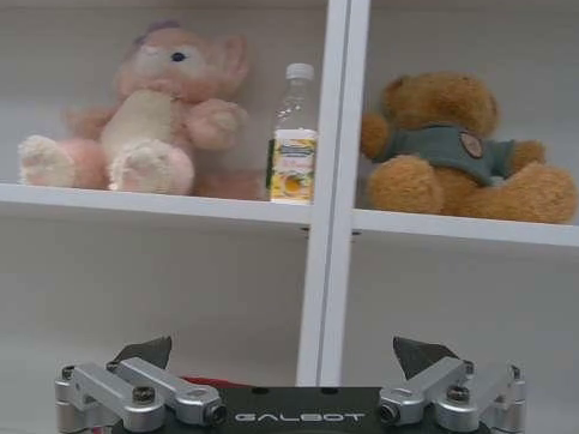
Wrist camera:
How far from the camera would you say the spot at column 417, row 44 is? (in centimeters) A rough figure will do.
69 cm.

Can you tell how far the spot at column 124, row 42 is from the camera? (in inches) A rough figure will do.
29 in.

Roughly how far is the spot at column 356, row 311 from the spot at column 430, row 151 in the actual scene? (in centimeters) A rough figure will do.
24 cm.

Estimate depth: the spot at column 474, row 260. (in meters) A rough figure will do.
0.65 m.

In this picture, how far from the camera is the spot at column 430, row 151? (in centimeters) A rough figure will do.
55 cm.

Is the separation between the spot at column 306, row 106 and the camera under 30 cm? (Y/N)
N.

